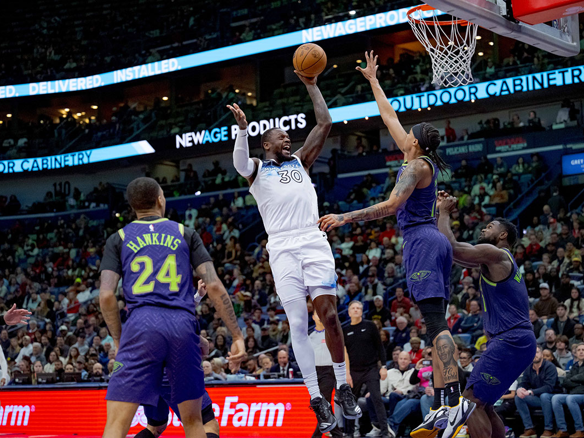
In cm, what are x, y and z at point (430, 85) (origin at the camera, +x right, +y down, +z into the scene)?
(447, -432, 2210)

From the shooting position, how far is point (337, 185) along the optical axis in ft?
83.3

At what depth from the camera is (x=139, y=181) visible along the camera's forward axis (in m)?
5.22

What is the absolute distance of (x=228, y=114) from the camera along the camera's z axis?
2645 centimetres

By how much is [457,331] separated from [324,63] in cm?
829

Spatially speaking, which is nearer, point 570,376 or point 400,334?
point 570,376

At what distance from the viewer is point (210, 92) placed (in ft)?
95.7

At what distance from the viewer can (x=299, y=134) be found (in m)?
26.4

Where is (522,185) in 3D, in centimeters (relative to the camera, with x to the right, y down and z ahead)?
(681, -99, 2020)

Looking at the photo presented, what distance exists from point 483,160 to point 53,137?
19146 mm

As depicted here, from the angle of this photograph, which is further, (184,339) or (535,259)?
(535,259)

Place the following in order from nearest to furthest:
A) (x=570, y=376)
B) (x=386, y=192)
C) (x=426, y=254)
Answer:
(x=426, y=254), (x=570, y=376), (x=386, y=192)

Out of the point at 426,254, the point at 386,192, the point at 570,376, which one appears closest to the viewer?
the point at 426,254

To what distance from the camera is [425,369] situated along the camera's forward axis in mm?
11709

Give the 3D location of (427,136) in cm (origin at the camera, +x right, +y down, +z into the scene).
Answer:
(132, -80, 668)

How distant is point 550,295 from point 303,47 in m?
8.84

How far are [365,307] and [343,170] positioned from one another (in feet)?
31.5

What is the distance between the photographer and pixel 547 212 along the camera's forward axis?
704 inches

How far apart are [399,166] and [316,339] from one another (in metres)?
13.6

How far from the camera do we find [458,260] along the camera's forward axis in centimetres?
684

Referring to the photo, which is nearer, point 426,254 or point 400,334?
point 426,254

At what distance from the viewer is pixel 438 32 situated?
10185 millimetres

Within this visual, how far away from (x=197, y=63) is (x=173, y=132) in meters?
3.04
